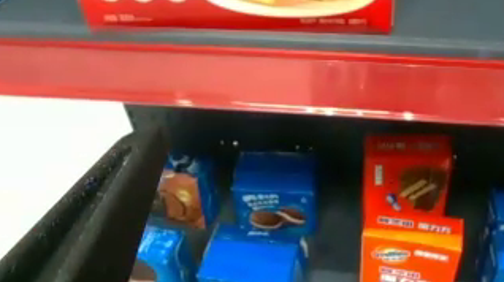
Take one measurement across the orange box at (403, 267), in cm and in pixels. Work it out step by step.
Physical size ≈ 11.4 cm
Opposite edges: (361, 260), (455, 276)
Size in the image = √((455 − 361)² + (276 − 260)²) = 95 px
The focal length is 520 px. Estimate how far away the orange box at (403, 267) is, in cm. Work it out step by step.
Depth = focal length × physical size / size in the image = 520 × 11.4 / 95 = 62.4 cm
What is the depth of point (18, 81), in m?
0.37
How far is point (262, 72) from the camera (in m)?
0.34
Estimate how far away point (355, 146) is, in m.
0.81
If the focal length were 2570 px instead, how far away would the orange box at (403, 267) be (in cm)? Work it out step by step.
Depth = focal length × physical size / size in the image = 2570 × 11.4 / 95 = 308.4 cm
